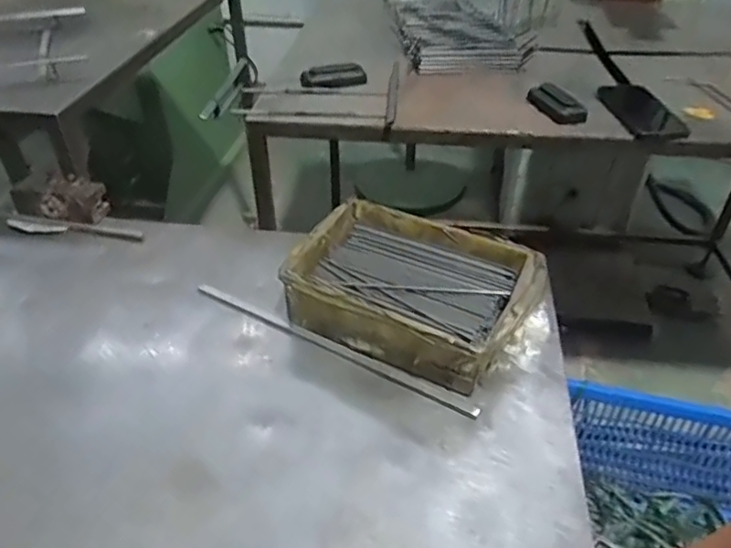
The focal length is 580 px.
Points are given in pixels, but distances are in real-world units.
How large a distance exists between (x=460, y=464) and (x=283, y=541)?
16.8 centimetres

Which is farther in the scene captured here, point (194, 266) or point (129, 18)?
point (129, 18)

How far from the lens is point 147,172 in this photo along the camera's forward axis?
6.617ft

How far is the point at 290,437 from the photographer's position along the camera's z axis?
552 mm

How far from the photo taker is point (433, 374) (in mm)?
595

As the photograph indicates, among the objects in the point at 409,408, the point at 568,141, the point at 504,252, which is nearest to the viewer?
the point at 409,408

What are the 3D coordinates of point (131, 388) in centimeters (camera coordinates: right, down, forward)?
(-23.9, 11.7, 59.5)

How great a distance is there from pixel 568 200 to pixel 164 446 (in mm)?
1533

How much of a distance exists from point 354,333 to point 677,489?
0.982 m

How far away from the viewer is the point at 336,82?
0.936m

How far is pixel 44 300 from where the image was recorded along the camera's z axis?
2.332 feet

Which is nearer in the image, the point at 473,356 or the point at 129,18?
the point at 473,356

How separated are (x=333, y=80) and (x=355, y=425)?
0.591m

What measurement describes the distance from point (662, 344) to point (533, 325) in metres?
1.201

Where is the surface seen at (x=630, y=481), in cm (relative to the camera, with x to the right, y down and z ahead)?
(56.3, 44.2, 124.1)

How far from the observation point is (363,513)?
1.631 ft

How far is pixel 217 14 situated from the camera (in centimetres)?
206.4

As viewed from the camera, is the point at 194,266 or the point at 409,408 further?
the point at 194,266

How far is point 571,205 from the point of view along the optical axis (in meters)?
1.788

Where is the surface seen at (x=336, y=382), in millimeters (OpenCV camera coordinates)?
(-30, 111, 600)

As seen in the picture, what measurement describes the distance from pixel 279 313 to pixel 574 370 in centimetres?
113.5

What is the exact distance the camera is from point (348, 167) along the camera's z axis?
2051 mm

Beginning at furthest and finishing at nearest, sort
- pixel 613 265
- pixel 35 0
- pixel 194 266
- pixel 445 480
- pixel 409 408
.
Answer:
pixel 613 265 → pixel 35 0 → pixel 194 266 → pixel 409 408 → pixel 445 480
